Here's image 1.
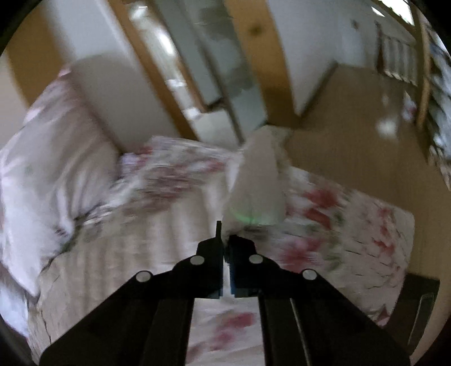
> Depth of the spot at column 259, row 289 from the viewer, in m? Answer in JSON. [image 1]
{"answer_m": 0.062}
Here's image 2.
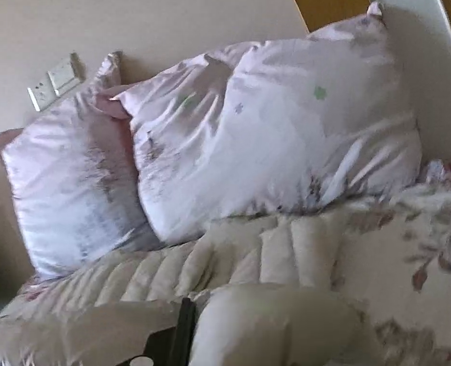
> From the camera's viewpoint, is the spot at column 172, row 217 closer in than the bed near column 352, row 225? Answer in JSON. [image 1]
{"answer": false}
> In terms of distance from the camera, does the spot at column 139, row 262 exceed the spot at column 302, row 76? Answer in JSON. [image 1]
{"answer": false}
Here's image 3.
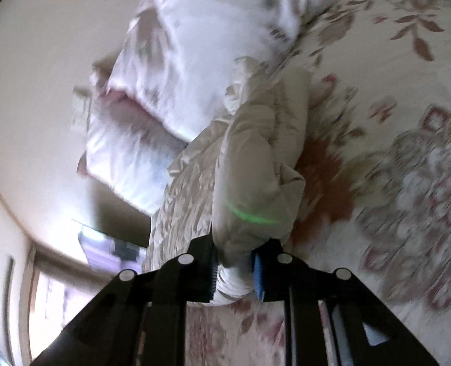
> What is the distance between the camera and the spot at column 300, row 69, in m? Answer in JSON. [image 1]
{"answer_m": 1.057}
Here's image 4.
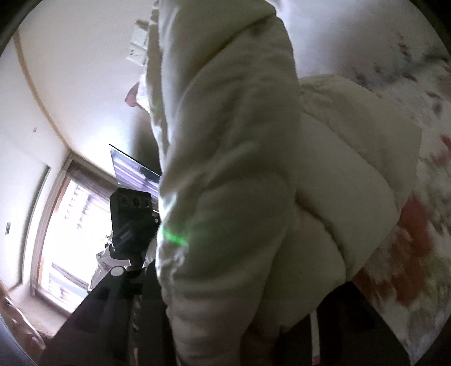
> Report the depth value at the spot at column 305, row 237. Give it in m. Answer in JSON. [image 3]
{"answer_m": 0.159}
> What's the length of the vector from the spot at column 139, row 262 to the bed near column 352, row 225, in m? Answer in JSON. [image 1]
{"answer_m": 0.249}
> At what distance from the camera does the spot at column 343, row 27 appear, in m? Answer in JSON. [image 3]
{"answer_m": 0.170}
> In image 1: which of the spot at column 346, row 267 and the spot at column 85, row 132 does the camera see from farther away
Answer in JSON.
{"answer": "spot at column 85, row 132"}
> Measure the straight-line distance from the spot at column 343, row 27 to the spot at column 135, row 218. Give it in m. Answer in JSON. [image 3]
{"answer_m": 1.092}
